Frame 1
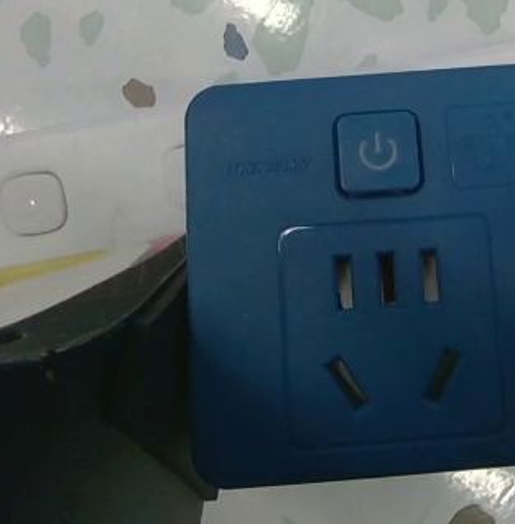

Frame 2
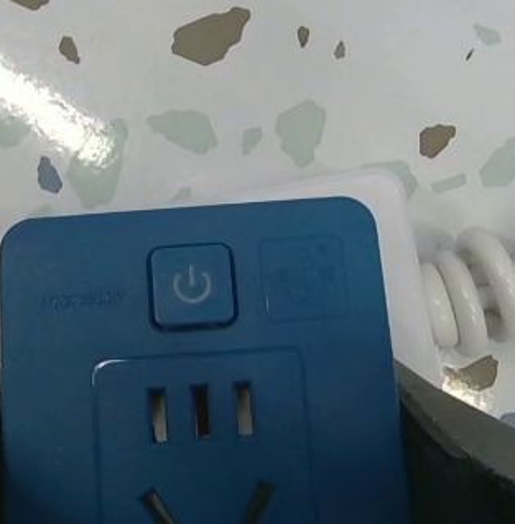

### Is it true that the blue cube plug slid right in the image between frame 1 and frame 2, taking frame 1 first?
no

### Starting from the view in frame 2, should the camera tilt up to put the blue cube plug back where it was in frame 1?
no

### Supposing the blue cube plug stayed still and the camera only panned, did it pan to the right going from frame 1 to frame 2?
yes

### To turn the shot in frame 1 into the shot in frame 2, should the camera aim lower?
no

